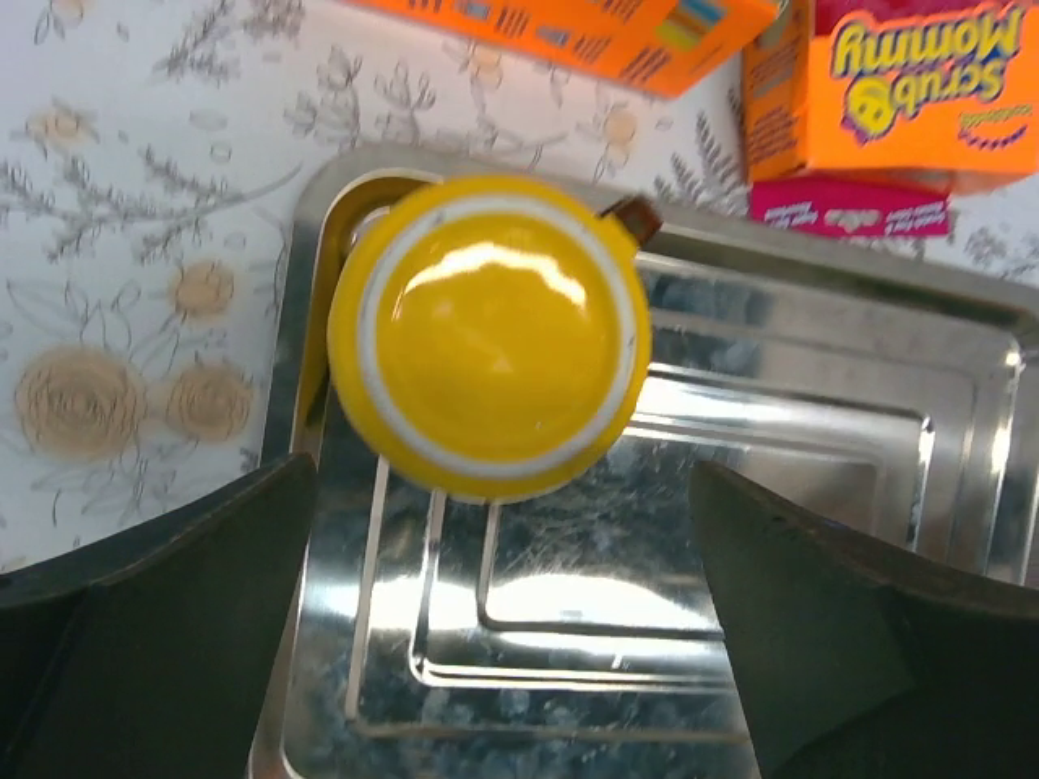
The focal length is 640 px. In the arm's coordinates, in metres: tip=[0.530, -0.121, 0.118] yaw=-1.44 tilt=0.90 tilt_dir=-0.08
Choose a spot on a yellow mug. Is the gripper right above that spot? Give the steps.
Yellow mug: at (489, 357)
Going straight down, the gripper lands at: (494, 468)
Offset right in the image ≈ -0.001 m
Offset up in the image ≈ 0.027 m
Image right, in the arm's axes = (cos(yaw), sin(yaw)) = (cos(-1.44), sin(-1.44)) = (0.130, -0.991)
Image up, in the arm's axes = (-sin(yaw), cos(yaw)) = (0.991, 0.130)
Move = offset right · image right + offset up · image up = -0.001 · (0.130, -0.991) + 0.027 · (0.991, 0.130) = (0.027, 0.005) m
Target = tip + move = (0.530, -0.121) + (0.027, 0.005) = (0.557, -0.116) m
Distance to move = √(0.027² + 0.005²) = 0.027 m
Lined up (within 0.02 m)? 0.027 ≥ 0.02, so no
